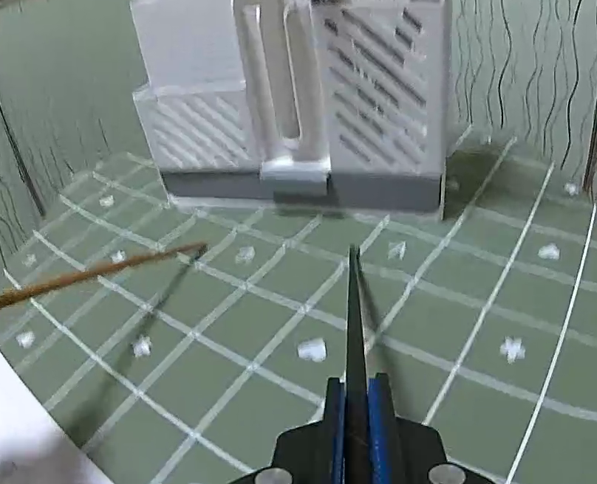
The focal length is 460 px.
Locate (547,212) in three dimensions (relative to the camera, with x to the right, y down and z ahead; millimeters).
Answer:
(195, -27, 319)

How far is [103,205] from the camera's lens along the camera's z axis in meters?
0.43

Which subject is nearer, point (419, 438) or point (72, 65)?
point (419, 438)

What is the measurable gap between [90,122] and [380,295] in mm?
835

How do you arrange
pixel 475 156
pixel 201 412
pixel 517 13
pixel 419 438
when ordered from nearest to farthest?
pixel 419 438 → pixel 201 412 → pixel 475 156 → pixel 517 13

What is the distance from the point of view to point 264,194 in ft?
1.19

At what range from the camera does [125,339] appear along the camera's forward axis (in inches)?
10.89

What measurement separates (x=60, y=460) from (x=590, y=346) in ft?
1.01

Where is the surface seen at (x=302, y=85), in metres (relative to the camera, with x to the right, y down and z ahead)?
(0.001, -0.106, 0.296)

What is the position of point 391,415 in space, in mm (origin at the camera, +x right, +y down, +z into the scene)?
(21, 40, 98)

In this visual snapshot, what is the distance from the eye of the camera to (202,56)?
32.3cm

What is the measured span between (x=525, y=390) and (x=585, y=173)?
1.924ft

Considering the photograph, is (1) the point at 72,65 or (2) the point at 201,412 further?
(1) the point at 72,65

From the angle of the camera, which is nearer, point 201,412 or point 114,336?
point 201,412

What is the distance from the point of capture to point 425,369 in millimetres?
224

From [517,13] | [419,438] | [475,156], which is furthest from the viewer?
[517,13]

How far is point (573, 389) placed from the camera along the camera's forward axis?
0.630 feet

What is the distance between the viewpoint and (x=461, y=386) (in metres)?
0.21

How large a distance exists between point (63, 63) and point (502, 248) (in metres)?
0.87

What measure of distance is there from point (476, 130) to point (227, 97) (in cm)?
26.9

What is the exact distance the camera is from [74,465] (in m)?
0.21

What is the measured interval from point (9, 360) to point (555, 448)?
351mm

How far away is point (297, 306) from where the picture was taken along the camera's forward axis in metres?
0.28
